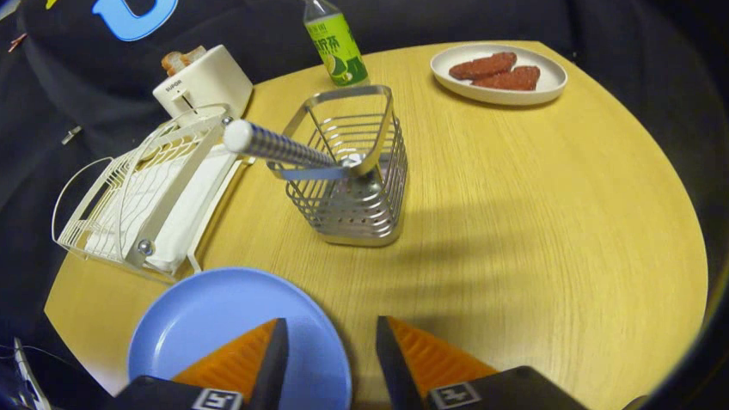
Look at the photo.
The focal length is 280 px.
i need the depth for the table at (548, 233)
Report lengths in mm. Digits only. 182
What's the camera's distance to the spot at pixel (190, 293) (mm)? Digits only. 210
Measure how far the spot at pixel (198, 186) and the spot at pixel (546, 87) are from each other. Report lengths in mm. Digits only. 509
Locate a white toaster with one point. (204, 82)
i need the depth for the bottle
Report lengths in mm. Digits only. 330
